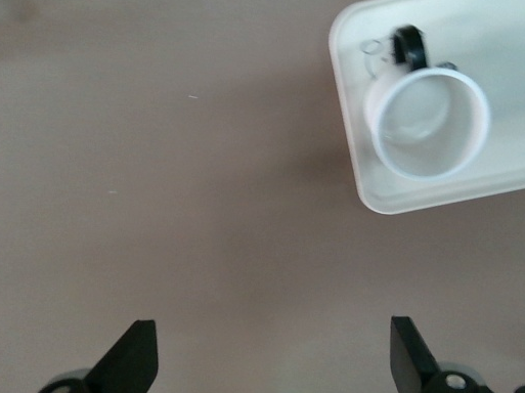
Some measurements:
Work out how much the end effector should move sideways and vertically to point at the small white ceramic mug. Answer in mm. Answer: Right: 138 mm, up: 106 mm
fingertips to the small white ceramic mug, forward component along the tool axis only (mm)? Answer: 252 mm
